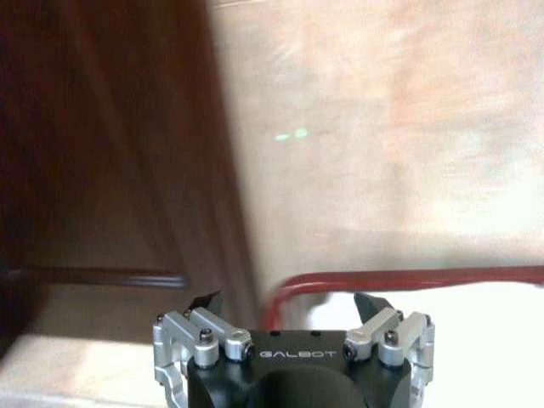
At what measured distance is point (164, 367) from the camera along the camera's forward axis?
0.15 m

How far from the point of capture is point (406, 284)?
27.3 cm

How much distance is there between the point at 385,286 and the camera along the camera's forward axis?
10.89 inches

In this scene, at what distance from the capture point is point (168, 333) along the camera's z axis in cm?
14.8
